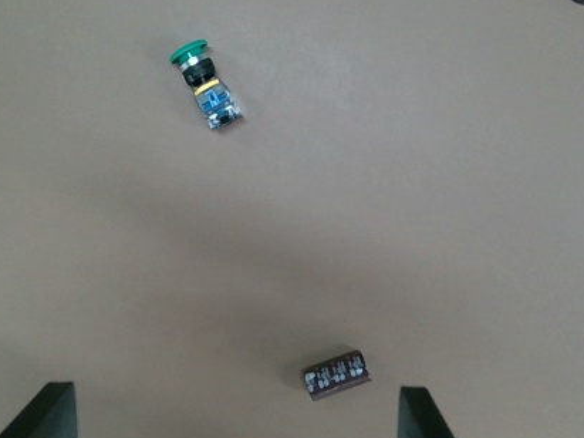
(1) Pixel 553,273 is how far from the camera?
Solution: 552 mm.
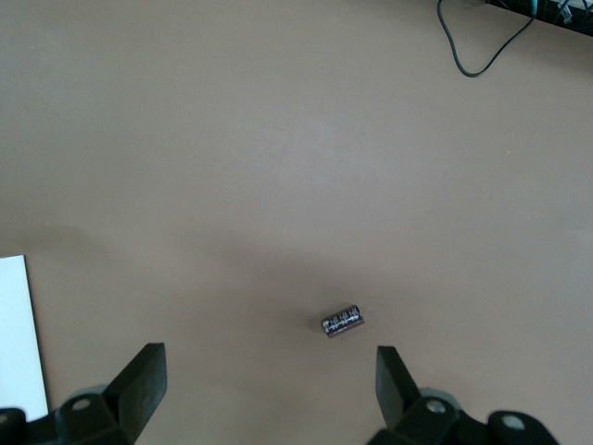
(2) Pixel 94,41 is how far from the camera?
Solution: 560 mm.
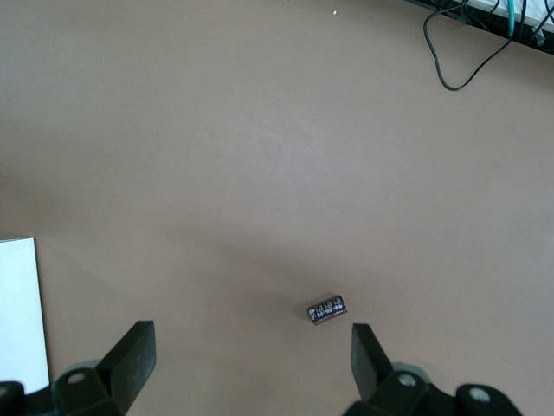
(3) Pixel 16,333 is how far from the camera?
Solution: 547 mm.
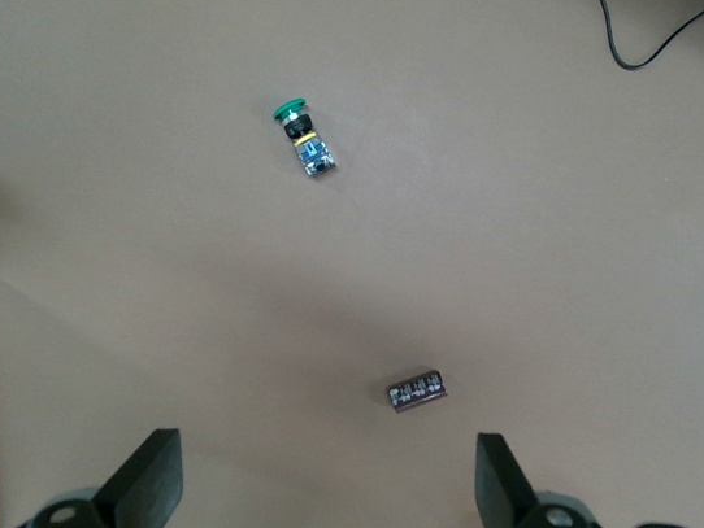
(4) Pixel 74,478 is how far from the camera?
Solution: 605 mm.
